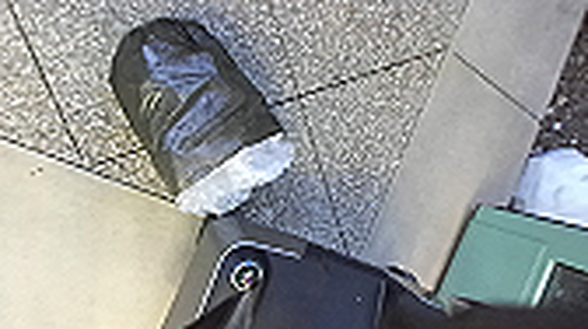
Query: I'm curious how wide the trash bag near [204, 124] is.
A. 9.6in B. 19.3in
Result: A.
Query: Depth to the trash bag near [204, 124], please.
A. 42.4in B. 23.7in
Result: B.
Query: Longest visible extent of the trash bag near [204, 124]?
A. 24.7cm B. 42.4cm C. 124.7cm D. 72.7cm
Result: B.
